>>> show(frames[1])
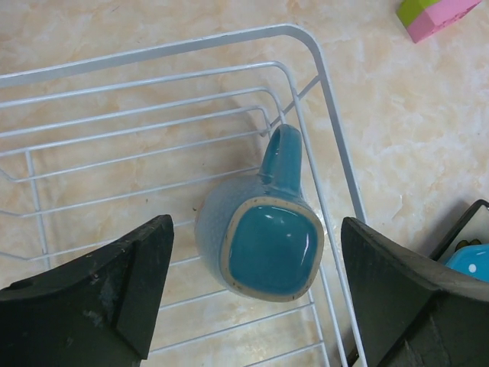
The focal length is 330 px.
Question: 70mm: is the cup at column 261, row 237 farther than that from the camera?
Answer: yes

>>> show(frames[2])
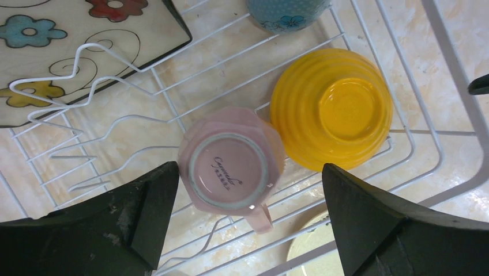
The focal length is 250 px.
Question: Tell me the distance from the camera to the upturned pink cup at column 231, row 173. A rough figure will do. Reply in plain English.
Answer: Seen from the camera, the upturned pink cup at column 231, row 173 lies at a depth of 144mm.

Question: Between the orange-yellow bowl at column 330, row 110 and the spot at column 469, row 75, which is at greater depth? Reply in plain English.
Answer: In terms of distance to the camera, between the orange-yellow bowl at column 330, row 110 and the spot at column 469, row 75 the larger belongs to the spot at column 469, row 75.

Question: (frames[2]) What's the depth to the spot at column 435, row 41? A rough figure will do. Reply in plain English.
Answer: The scene depth at the spot at column 435, row 41 is 273mm.

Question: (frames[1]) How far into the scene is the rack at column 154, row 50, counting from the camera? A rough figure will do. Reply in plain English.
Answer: The distance between the lens and the rack at column 154, row 50 is 194mm.

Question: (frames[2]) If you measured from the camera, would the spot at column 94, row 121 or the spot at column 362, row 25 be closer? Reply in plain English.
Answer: Between the spot at column 362, row 25 and the spot at column 94, row 121, the nearer to the camera turns out to be the spot at column 362, row 25.

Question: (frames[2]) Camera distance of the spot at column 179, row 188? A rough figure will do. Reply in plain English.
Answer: The camera is separated from the spot at column 179, row 188 by 295mm.

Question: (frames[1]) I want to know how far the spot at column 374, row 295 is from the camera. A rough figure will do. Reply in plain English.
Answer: The spot at column 374, row 295 lies at roughly 105mm from the camera.

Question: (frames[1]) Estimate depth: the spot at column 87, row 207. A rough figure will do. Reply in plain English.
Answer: Measured from the camera, the spot at column 87, row 207 is 283mm away.

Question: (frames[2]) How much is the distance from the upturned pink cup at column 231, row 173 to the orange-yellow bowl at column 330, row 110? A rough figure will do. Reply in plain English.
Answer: The real-world distance between the upturned pink cup at column 231, row 173 and the orange-yellow bowl at column 330, row 110 is approximately 112mm.

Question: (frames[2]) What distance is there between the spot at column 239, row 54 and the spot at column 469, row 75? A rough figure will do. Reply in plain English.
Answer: distance from the spot at column 239, row 54 to the spot at column 469, row 75 is roughly 260mm

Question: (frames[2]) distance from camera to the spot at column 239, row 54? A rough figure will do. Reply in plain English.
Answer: Seen from the camera, the spot at column 239, row 54 lies at a depth of 270mm.

